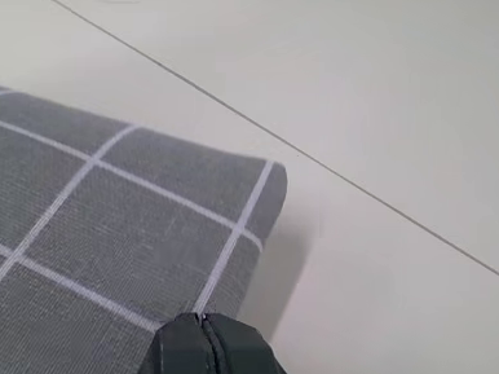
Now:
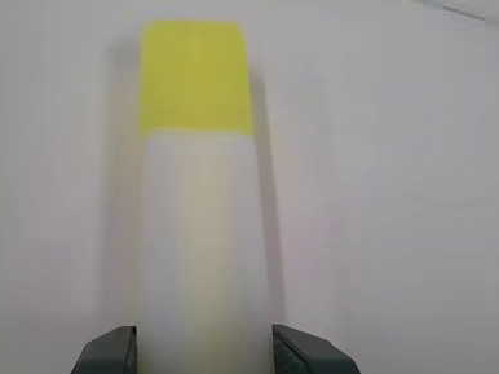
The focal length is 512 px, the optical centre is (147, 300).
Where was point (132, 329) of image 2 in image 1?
on the gripper
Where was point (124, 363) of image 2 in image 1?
on the gripper
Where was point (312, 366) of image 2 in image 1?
on the gripper
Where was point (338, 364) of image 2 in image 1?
on the gripper
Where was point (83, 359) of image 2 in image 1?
on the gripper
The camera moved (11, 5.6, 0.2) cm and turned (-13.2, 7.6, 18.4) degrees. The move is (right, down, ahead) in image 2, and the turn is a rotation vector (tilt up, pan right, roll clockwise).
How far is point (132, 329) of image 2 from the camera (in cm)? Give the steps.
Match in image 1: it moves with the camera, so can't triangulate
Estimated depth ≈ 8.8 cm
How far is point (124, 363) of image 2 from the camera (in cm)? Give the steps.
Match in image 1: it moves with the camera, so can't triangulate
Estimated depth ≈ 7.4 cm
